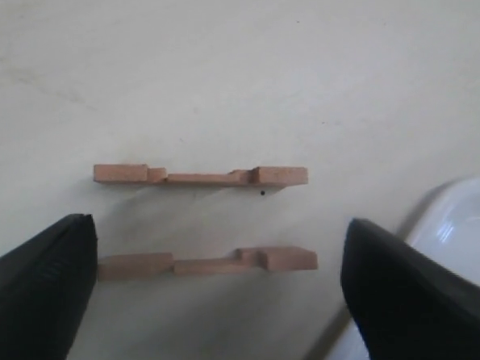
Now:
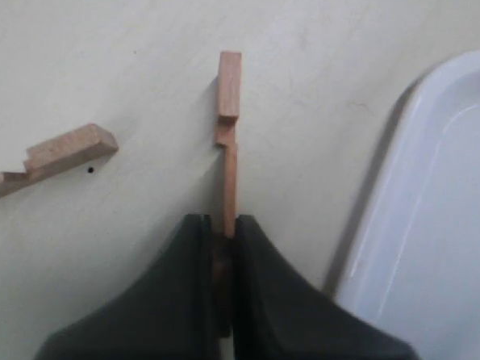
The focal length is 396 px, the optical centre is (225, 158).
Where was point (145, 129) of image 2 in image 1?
[310, 180]
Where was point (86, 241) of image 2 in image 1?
[241, 243]
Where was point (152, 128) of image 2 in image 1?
[315, 181]
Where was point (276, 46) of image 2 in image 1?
[421, 160]
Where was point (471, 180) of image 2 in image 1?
out of view
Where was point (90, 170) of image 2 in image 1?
[262, 193]
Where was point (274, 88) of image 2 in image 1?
[410, 189]
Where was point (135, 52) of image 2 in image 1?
[322, 123]
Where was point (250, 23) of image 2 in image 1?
[409, 136]
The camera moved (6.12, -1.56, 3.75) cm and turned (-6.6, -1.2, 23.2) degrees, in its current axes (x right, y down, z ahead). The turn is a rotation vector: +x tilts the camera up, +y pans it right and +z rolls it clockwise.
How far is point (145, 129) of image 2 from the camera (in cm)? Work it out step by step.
In image 1: (310, 180)
Lens distortion: small
Without the rotation = (310, 180) rotated by (6.6, 1.2, -23.2) degrees = (312, 98)
Parallax in x = 312 - 145 = 167 px
Pixels from centre = 312 - 225 = 87 px
Depth = (focal length · move right - pixels from centre · move ahead) / parallax = (396 · 6.12 - 87 · 3.75) / 167 = (2423.52 - 326.25) / 167 = 2097.27 / 167 = 12.6 cm
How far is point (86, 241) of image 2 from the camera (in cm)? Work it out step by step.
In image 1: (241, 243)
Lens distortion: small
Without the rotation = (241, 243) rotated by (6.6, 1.2, -23.2) degrees = (271, 183)
Parallax in x = 271 - 86 = 185 px
Pixels from centre = 271 - 225 = 46 px
Depth = (focal length · move right - pixels from centre · move ahead) / parallax = (396 · 6.12 - 46 · 3.75) / 185 = (2423.52 - 172.5) / 185 = 2251.02 / 185 = 12.2 cm
